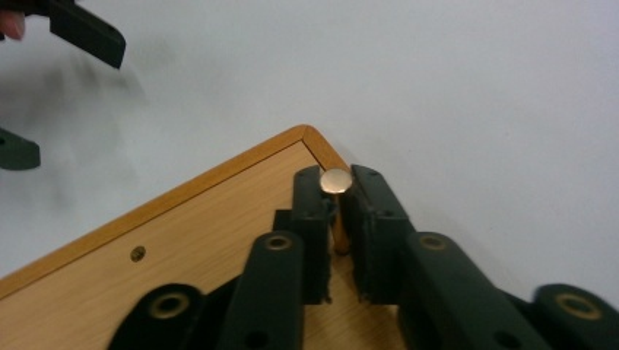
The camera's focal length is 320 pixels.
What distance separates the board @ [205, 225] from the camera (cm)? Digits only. 12.1
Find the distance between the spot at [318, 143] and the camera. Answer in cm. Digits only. 12.8
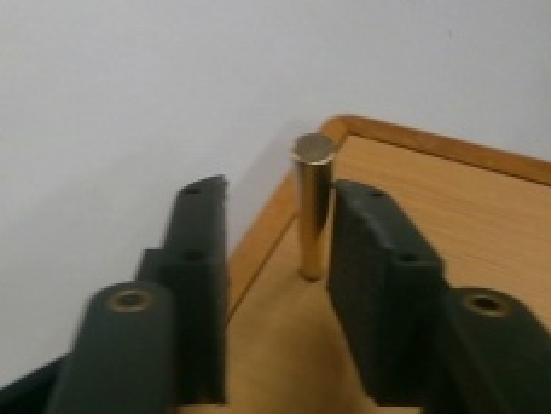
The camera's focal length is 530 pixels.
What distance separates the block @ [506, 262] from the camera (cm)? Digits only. 14.3
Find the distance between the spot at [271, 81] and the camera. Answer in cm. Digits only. 18.5
